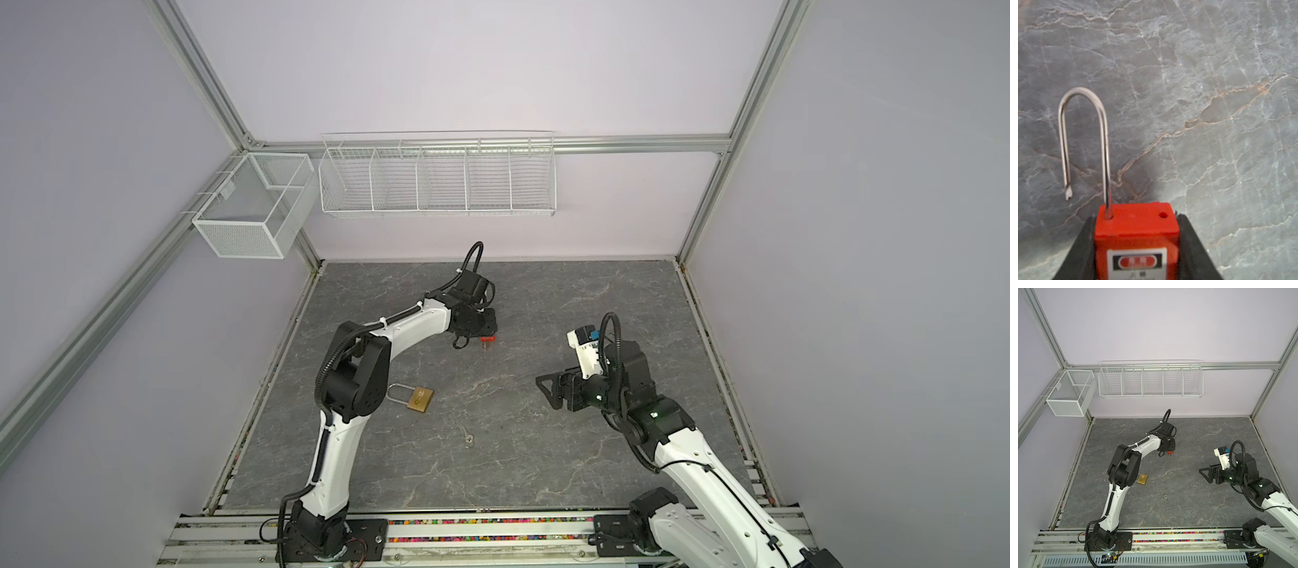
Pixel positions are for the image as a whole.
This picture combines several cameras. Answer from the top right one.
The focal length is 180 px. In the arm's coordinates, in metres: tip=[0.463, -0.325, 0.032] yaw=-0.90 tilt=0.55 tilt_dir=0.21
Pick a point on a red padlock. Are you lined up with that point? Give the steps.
Red padlock: at (1136, 234)
Spot straight below the gripper: (1131, 229)
Error right in the picture ≈ -0.002 m
Error up in the picture ≈ 0.007 m (measured parallel to the ground, though from here the point appears below the landing spot)
Picture right, in the arm's axes = (cos(yaw), sin(yaw)) = (cos(-0.90), sin(-0.90)) = (0.622, -0.783)
Picture up, in the arm's axes = (-sin(yaw), cos(yaw)) = (0.783, 0.622)
Move = error right · picture right + error up · picture up = -0.002 · (0.622, -0.783) + 0.007 · (0.783, 0.622) = (0.004, 0.006) m
New position = tip + move = (0.463, -0.325) + (0.004, 0.006) = (0.467, -0.319) m
Length of the move = √(0.004² + 0.006²) = 0.007 m
Lined up (within 0.02 m)? 0.007 < 0.02, so yes
